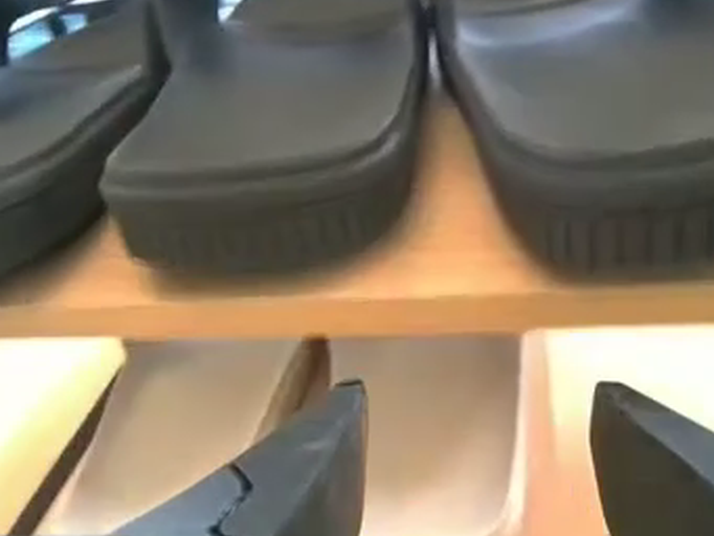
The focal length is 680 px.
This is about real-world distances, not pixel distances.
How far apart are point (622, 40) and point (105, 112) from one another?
5.88 inches

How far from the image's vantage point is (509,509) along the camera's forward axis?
0.237 m

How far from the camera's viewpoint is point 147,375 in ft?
1.089

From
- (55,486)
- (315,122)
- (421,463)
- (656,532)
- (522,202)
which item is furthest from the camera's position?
(55,486)

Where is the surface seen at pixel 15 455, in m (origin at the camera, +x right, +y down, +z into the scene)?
(-0.173, 0.096, 0.353)

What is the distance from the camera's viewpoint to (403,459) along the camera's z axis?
0.263 m

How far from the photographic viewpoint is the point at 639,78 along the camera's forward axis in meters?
0.159

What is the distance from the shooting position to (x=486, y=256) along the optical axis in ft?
0.526

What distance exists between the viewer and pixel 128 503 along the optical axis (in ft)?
0.873

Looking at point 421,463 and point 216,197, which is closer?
point 216,197

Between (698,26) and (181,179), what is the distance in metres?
0.144

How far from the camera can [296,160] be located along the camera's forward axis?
0.165 metres

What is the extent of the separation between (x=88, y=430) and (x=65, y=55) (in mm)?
197

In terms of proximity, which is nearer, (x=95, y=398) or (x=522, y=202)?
(x=522, y=202)

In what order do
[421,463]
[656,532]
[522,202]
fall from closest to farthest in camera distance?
[656,532], [522,202], [421,463]

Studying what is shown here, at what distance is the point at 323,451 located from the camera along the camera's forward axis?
0.077 m

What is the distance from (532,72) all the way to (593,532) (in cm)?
18.0

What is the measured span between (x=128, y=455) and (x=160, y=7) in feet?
0.583

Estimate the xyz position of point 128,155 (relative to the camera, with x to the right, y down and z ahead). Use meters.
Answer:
(-0.057, -0.028, 0.178)

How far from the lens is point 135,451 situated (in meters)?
0.292

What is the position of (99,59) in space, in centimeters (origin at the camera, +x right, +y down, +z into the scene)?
(-8.7, -7.1, 24.2)

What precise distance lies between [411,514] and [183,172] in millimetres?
147

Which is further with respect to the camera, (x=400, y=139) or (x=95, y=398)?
(x=95, y=398)
